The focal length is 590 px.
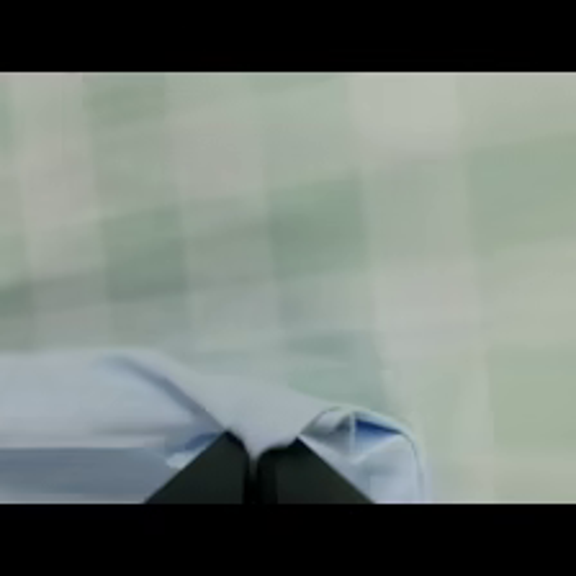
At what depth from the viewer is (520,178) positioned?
21.9 cm

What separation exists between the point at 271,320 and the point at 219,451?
9.3cm

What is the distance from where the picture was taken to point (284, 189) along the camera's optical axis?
0.243 meters

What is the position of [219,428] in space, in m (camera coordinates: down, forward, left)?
(0.047, 0.254, 0.013)

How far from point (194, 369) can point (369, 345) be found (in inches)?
2.98

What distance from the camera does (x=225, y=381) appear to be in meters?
0.253

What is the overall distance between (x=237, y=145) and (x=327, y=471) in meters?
0.151

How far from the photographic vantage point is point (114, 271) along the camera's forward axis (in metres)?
0.266

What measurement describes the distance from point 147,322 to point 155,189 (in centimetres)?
5.9

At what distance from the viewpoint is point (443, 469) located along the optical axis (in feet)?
0.753

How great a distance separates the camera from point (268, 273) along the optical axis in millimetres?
246

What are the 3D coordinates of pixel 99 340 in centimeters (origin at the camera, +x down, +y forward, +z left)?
(0.9, 26.9, 6.9)

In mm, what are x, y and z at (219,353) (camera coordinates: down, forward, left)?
(14, 253, 13)

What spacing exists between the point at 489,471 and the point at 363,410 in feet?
0.170

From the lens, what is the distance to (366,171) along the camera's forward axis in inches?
9.20

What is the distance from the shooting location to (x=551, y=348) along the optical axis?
0.714 feet

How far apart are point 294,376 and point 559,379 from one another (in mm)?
99

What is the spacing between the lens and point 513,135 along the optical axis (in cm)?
21.9
